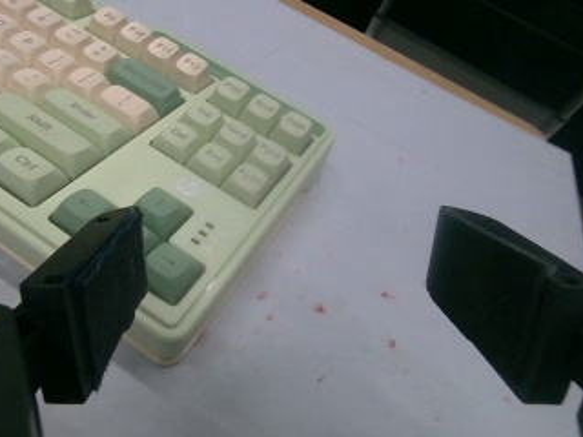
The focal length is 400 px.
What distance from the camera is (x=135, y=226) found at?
0.288 feet

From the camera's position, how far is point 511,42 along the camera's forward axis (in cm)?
143.7

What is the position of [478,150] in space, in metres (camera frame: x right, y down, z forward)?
(0.157, -0.058, 0.351)

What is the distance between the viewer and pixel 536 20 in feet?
4.509

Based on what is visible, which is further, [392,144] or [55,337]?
[392,144]

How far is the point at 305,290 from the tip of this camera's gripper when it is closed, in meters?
0.081

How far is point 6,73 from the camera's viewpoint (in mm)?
167

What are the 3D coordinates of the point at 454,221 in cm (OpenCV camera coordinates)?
(3.6, 0.1, 9.3)

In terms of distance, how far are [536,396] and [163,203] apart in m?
0.127

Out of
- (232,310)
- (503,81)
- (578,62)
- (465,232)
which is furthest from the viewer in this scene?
(503,81)

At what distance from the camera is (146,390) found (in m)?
0.134

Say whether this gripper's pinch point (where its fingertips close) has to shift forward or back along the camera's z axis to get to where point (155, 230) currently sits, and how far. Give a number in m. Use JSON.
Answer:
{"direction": "forward", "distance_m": 0.033}

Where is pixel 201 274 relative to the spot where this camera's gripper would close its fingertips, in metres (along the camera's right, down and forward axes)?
(-0.032, 0.014, 0.031)

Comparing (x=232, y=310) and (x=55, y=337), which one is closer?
(x=55, y=337)

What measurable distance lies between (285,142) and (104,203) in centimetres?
9.5

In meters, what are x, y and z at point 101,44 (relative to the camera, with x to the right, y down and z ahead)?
(-0.098, -0.090, 0.195)

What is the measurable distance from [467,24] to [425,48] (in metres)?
0.154

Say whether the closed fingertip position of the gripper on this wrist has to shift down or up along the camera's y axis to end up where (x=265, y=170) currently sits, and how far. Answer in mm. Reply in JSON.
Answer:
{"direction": "up", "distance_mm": 29}

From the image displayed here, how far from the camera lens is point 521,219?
304 millimetres

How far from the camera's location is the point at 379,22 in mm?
1541

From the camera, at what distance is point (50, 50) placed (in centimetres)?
18.7

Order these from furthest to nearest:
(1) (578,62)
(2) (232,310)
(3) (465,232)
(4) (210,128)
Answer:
(1) (578,62) → (4) (210,128) → (2) (232,310) → (3) (465,232)

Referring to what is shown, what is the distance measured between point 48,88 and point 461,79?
64.95 inches

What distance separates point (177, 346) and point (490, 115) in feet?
1.281

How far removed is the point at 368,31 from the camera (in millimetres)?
1561

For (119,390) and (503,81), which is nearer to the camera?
(119,390)
